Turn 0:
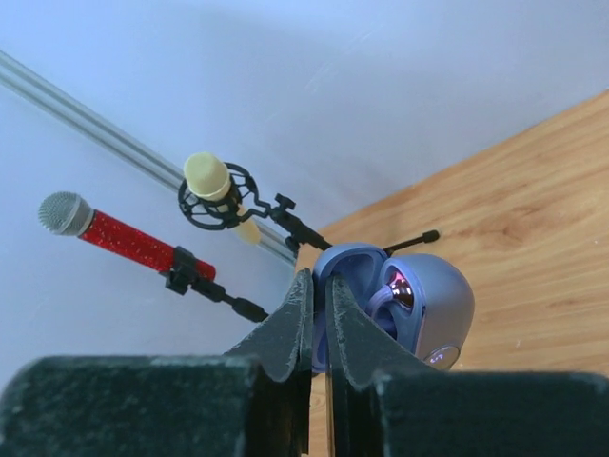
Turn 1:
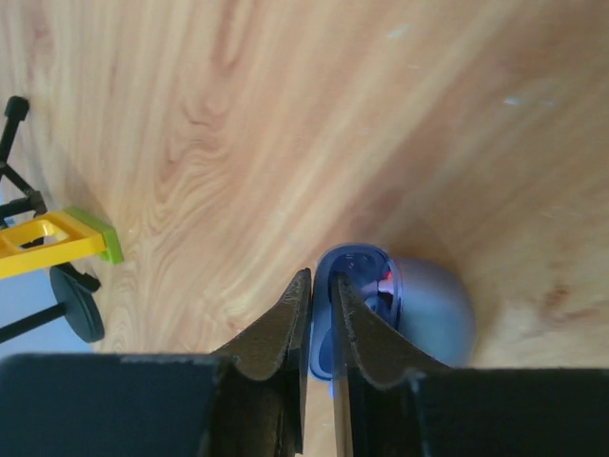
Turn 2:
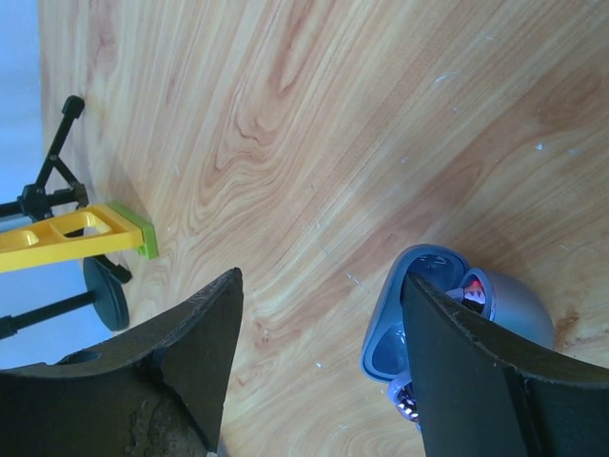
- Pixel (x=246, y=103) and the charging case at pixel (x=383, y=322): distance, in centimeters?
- About 14 centimeters
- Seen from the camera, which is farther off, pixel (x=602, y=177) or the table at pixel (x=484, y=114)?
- The table at pixel (x=484, y=114)
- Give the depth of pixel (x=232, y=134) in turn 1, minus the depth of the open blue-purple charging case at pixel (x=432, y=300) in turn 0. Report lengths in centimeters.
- 7 centimeters
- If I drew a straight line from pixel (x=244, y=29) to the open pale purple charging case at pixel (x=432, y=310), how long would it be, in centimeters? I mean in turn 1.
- About 13 centimeters
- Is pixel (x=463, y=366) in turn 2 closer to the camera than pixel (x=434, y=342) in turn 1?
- Yes
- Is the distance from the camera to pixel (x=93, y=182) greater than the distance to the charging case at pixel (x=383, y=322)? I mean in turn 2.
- Yes
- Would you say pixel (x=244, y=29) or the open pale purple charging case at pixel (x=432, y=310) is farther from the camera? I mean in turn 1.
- Pixel (x=244, y=29)
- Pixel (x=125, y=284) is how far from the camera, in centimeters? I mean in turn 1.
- About 39 centimeters
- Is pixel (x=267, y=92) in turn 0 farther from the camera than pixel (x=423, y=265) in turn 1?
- Yes
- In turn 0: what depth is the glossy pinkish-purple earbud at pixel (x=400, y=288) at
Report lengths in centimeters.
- About 13 centimeters
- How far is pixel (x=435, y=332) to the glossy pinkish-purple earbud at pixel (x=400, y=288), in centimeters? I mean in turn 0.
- About 2 centimeters
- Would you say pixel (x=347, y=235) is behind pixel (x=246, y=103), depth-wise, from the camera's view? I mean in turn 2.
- No
